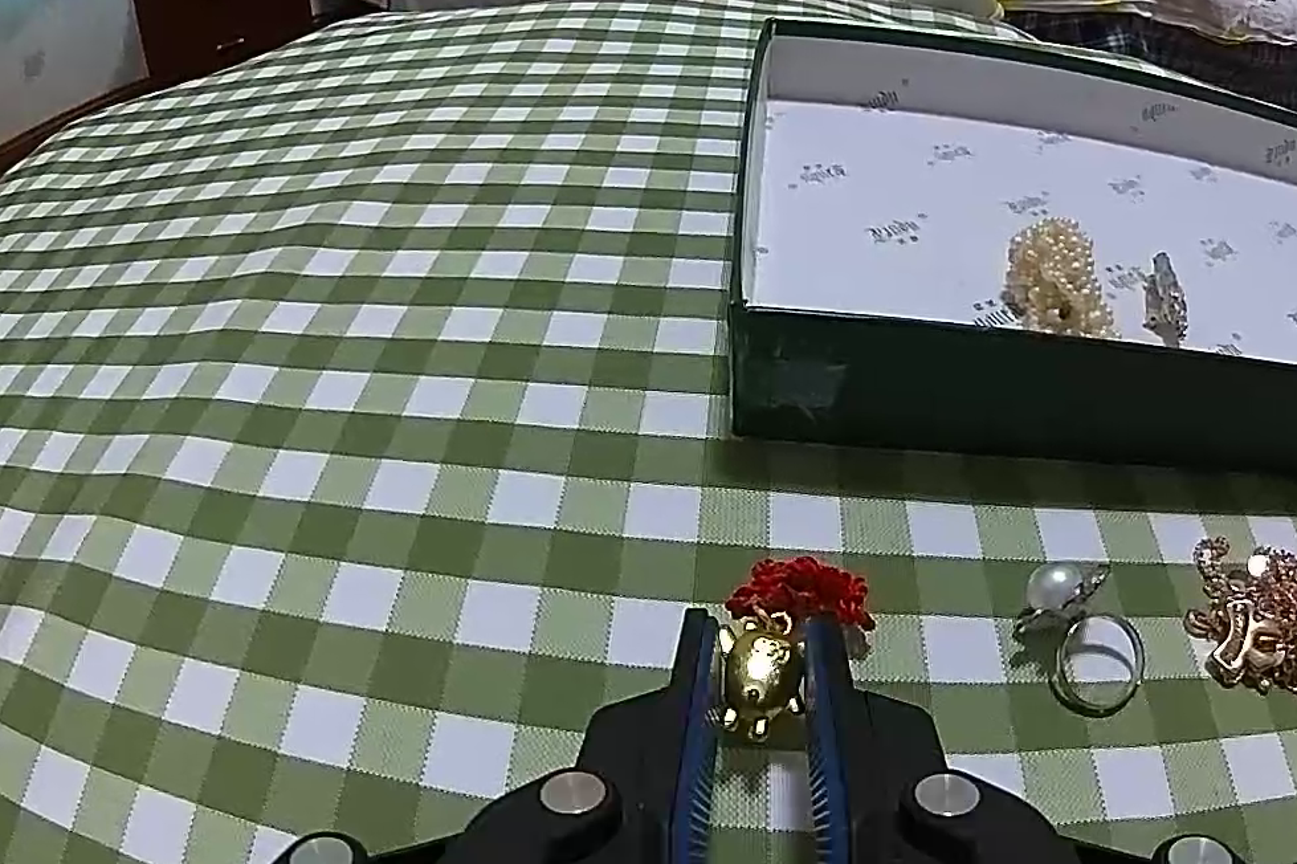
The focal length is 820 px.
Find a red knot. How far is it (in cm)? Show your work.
Pixel: (800, 590)
Opposite edges: (744, 581), (866, 597)
Size in pixels = sqrt((866 - 744)^2 + (597 - 581)^2) = 123 px
Actual size: about 2.3 cm
Distance from the camera = focal length * actual size / size in pixels = 820 * 2.3 / 123 = 15.3 cm
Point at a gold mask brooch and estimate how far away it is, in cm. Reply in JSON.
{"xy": [1268, 630], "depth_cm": 14.6}
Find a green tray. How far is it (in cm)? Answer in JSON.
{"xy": [1162, 437], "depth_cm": 17.7}
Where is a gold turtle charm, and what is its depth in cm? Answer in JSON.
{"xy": [761, 679], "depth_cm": 12.5}
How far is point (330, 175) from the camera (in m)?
0.27
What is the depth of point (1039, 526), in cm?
17.0
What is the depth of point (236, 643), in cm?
13.4
